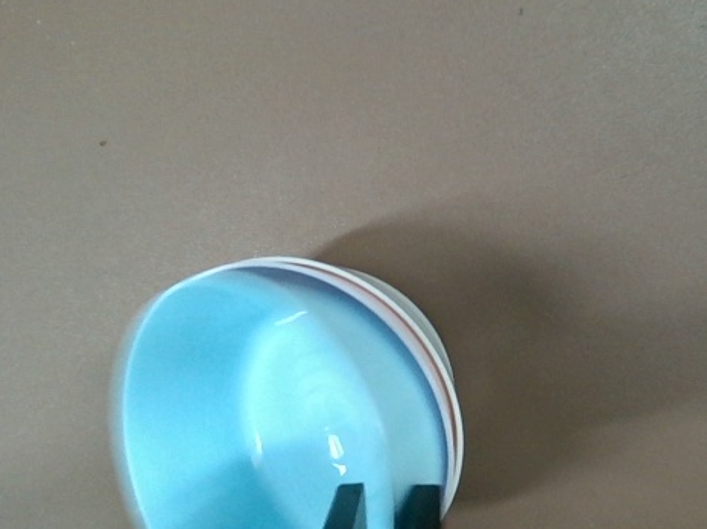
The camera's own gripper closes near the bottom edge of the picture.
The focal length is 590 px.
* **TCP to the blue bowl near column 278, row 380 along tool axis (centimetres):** 5
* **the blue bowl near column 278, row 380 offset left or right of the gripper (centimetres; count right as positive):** -4
